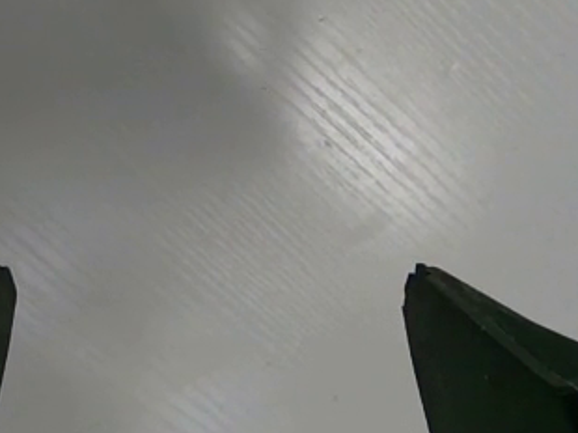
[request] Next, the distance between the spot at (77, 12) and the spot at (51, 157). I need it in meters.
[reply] 0.050 m
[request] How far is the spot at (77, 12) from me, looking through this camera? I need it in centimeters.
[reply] 22.6 cm
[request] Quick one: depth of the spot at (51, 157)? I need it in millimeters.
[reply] 242 mm
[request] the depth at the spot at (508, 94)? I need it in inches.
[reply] 10.1 in
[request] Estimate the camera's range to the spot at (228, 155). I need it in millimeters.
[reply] 251 mm
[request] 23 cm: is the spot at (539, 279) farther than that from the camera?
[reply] yes
